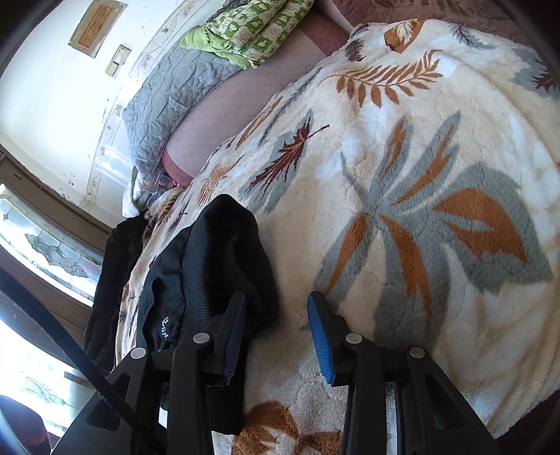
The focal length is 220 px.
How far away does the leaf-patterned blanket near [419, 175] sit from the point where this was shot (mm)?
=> It's about 96 mm away.
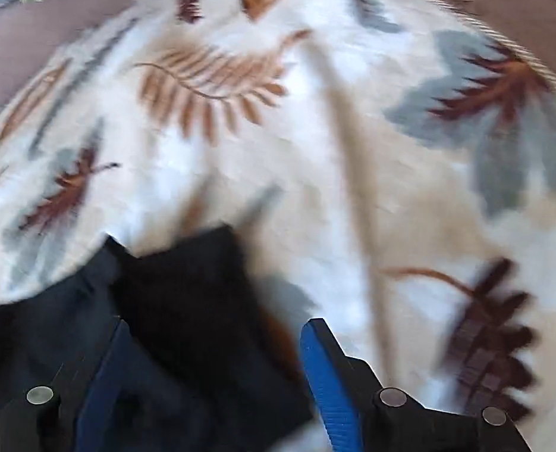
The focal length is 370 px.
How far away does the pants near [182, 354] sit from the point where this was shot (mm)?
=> It's about 158 mm away.
